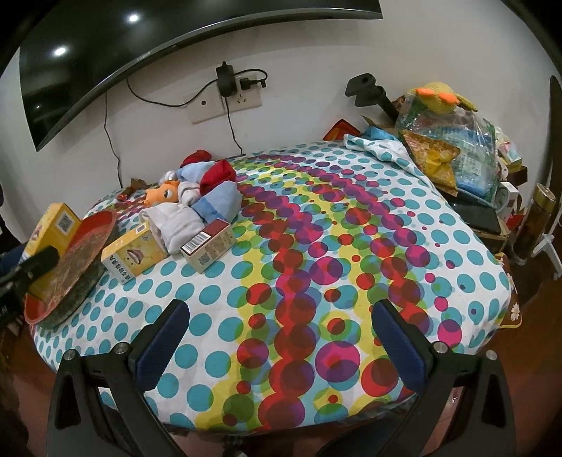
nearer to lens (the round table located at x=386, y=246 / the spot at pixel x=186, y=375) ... The spot at pixel x=186, y=375.
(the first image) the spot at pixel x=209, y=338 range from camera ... 17.1 cm.
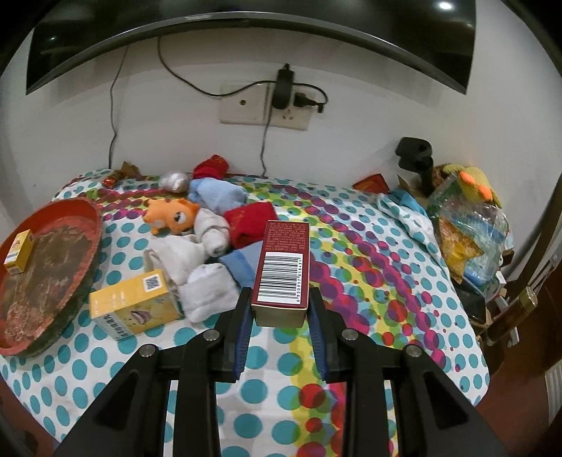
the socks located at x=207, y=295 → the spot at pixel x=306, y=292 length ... 11.4 cm.
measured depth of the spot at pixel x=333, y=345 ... 7.4 cm.
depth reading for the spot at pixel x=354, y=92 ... 32.6 cm.
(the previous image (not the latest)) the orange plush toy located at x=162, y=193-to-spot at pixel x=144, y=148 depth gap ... 11.9 cm.
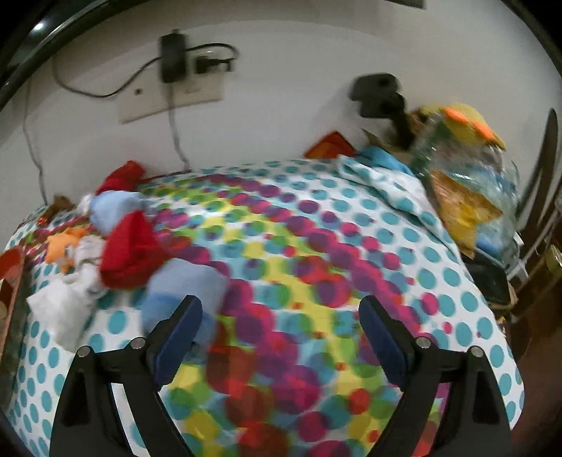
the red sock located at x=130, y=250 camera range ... 12.7 cm.
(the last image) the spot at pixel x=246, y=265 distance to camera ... 19.1 cm.
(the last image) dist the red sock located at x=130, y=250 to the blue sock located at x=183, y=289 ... 5.0 cm.
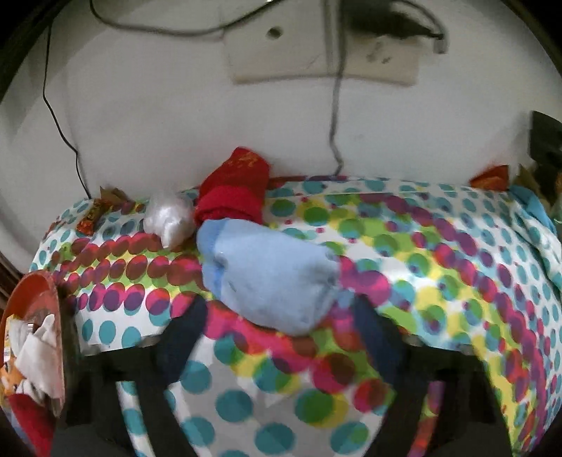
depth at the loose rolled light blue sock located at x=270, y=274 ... 11.7 cm.
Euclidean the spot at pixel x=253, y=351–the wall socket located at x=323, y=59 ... 24.3 cm.
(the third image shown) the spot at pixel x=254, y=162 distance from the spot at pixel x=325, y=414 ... 35.2 cm.
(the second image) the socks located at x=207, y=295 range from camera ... 18.6 cm.
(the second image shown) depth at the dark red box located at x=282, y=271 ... 11.6 cm.
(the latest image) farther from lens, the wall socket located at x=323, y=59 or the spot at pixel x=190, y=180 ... The spot at pixel x=190, y=180.
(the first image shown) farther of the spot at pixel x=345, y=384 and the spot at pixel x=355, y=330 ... The spot at pixel x=355, y=330.
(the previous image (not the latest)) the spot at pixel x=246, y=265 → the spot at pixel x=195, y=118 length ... 24.5 cm.
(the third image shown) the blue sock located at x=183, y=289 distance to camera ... 12.6 cm.
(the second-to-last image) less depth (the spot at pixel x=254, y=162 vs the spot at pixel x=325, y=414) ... The spot at pixel x=325, y=414.
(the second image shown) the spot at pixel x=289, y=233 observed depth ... 13.5 cm.
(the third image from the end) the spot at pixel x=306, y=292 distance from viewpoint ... 10.8 cm.
